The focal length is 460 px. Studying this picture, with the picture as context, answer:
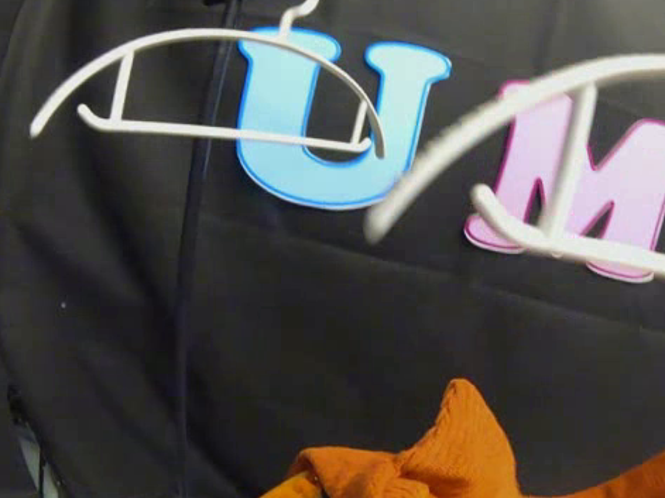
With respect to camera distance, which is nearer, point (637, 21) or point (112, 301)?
point (637, 21)

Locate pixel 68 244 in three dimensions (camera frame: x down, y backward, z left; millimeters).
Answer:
(-11, -769, 512)

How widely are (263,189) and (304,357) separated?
330 mm

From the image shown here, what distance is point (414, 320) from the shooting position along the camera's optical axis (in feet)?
2.313

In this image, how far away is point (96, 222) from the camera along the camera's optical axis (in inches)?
30.10

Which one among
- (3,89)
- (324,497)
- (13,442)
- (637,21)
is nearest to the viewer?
(324,497)

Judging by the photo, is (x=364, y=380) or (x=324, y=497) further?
(x=364, y=380)

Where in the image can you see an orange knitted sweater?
[645,497]

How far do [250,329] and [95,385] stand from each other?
1.471ft

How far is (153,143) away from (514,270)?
633 mm

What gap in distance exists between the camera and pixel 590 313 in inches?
24.96

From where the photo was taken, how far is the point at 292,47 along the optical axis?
0.359 metres

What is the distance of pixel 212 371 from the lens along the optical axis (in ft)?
2.645

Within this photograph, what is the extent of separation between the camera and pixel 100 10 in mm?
653

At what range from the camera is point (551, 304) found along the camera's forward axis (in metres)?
0.648

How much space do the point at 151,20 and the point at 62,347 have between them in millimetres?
772

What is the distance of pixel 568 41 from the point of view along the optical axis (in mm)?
586

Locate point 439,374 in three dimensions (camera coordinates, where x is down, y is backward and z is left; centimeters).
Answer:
(24.2, -72.2, -18.1)
